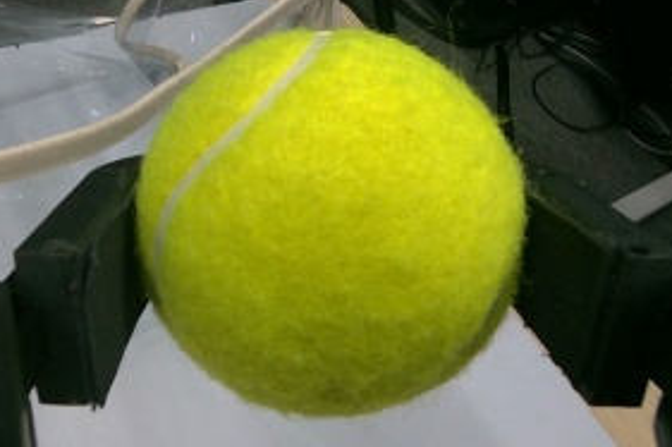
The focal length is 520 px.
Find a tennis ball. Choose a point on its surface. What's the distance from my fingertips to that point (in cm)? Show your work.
Where the fingertips would meet: pixel (317, 189), depth ≈ 11.2 cm
Tennis ball: pixel (331, 213), depth ≈ 6.8 cm
Forward = object depth - fingertip depth = 6.8 - 11.2 = -4.4 cm
Right of the fingertips ≈ -0.2 cm
Down from the fingertips ≈ 0.1 cm
Total distance = √(forward² + right² + down²) = √((-4.4)² + (-0.2)² + 0.1²) = 4.4 cm
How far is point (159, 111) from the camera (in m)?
0.159
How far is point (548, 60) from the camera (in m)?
1.639
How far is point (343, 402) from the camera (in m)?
0.074
